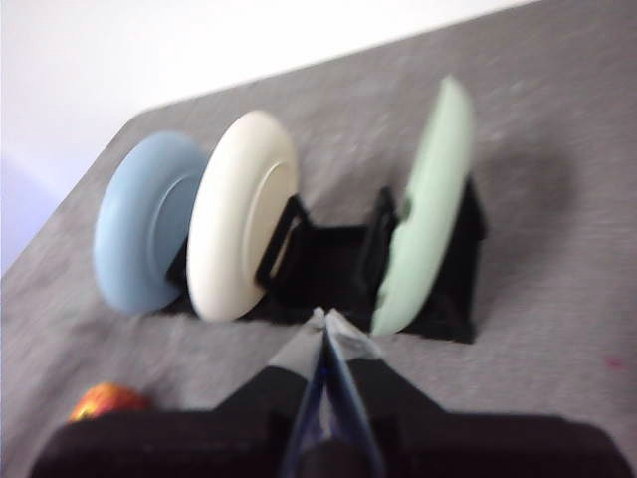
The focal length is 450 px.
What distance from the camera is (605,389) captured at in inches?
11.70

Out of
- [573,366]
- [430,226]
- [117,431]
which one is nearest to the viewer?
[117,431]

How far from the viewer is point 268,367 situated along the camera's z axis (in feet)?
0.315

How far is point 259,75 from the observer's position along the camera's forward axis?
0.867 metres

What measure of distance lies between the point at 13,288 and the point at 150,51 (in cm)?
50.8

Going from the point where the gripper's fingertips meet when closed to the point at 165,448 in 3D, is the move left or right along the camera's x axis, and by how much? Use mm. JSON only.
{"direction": "left", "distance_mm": 19}

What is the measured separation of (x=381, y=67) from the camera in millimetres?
686

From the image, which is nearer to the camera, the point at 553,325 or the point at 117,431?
the point at 117,431

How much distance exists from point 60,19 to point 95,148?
37.8cm

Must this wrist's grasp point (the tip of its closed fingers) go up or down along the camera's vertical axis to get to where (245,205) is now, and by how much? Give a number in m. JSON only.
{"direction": "up", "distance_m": 0.051}

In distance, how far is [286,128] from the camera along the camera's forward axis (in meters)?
0.695

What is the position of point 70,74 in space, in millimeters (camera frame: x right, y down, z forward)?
(-571, -365, 1004)

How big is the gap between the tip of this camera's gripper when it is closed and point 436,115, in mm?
172

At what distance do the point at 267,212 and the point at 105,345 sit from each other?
0.317 meters

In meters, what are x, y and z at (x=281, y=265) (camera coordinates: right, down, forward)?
(-0.047, 0.028, 0.460)

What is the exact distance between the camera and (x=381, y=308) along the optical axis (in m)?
0.280

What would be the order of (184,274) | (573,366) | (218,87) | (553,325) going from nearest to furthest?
(573,366), (553,325), (184,274), (218,87)

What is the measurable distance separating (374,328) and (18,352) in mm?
585

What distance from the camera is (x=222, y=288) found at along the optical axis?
0.354 metres

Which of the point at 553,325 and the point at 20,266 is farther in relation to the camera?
the point at 20,266

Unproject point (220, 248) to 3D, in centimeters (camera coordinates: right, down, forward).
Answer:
(-7.9, 0.8, 33.5)

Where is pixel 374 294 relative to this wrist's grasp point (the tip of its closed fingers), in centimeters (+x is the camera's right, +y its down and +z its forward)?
(4.2, 2.4, 25.8)

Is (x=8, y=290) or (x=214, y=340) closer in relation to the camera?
(x=214, y=340)

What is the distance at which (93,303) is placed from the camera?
24.76 inches

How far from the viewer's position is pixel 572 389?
1.002ft

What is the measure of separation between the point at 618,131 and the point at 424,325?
0.857ft

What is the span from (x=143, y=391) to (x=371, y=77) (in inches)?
20.70
